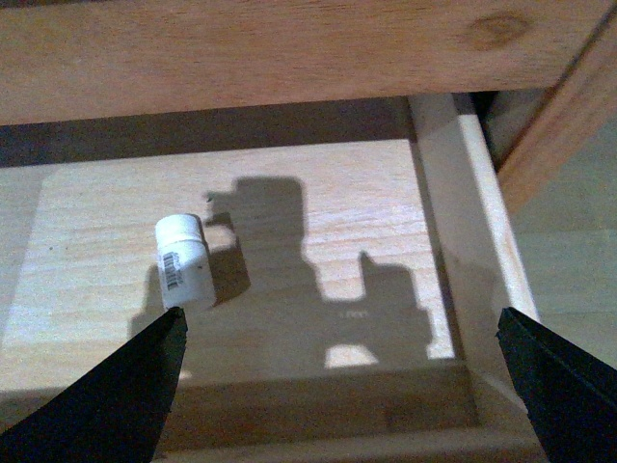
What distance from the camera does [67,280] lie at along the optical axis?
0.823ft

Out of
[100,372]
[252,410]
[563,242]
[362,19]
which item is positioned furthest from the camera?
[563,242]

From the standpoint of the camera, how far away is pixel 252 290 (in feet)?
0.806

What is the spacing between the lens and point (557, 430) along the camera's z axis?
0.263 ft

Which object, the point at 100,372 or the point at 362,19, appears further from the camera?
the point at 362,19

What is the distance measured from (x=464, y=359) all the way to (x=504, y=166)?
0.113 meters

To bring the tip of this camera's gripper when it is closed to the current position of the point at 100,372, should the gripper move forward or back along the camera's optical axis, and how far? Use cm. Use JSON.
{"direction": "back", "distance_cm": 2.7}

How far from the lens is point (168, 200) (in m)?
0.272

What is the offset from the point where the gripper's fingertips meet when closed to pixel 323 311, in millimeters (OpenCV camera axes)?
(1, 24, 139)

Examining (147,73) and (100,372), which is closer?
(100,372)

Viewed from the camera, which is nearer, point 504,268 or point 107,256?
point 504,268

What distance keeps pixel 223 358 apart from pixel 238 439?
0.045 meters

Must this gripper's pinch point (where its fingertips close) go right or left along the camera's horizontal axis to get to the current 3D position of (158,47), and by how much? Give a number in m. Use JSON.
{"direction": "left", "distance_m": 0.058}

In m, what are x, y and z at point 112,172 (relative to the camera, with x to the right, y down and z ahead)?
(-0.145, -0.047, 0.282)

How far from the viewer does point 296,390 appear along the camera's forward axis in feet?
0.726

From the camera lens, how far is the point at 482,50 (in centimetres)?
13.8

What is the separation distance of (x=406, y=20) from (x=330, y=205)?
15.1 cm

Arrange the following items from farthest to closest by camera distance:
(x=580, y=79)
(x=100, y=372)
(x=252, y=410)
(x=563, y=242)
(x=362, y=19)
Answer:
(x=563, y=242) → (x=252, y=410) → (x=580, y=79) → (x=362, y=19) → (x=100, y=372)

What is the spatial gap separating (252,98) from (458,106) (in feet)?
0.387

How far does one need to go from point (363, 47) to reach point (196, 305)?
163 mm

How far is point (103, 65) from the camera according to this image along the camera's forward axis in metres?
0.131

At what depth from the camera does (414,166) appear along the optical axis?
27.5 cm

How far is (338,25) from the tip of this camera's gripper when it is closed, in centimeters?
9.4

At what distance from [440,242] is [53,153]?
11.47 inches

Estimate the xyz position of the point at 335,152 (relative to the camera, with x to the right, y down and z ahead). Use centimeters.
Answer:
(1.9, -6.1, 28.3)

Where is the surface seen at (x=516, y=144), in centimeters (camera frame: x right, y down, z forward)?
(10.6, -4.7, 19.4)

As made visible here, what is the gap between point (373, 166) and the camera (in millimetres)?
277
